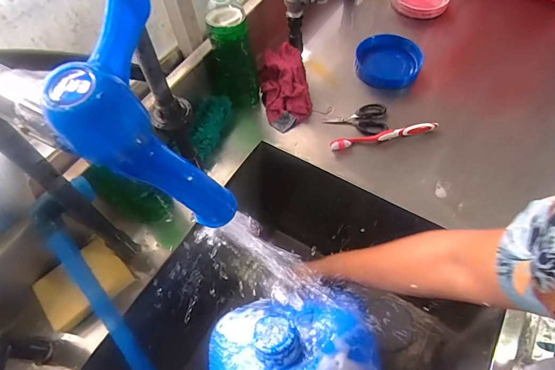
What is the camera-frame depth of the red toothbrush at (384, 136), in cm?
59.8
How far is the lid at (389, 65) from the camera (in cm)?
68.8
